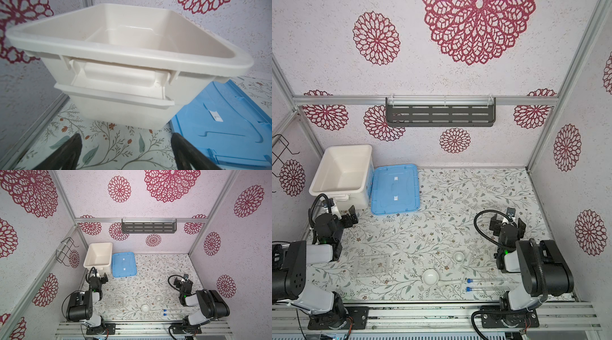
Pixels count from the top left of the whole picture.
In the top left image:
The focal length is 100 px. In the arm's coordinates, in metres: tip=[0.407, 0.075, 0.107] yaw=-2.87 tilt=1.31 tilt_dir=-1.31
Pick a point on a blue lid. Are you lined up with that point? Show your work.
Blue lid: pixel (235, 125)
Going straight down, the gripper lands at: (125, 164)
Gap right in the image ≈ 0.264 m
Gap up in the image ≈ 0.070 m
Image right, in the arm's axes = (cos(yaw), sin(yaw)) = (cos(-2.87), sin(-2.87)) = (-0.963, -0.268)
Image up, in the arm's axes = (-sin(yaw), cos(yaw)) = (0.268, -0.963)
Move = gap right * image right + gap up * image up = 0.264 * (-0.963, -0.268) + 0.070 * (0.268, -0.963) = (-0.235, -0.138) m
New position = tip + move = (0.407, 0.075) + (-0.235, -0.138) = (0.172, -0.063) m
Distance to move = sqrt((-0.235)^2 + (-0.138)^2) = 0.273 m
Lined up (within 0.02 m)? 0.273 >= 0.02, so no
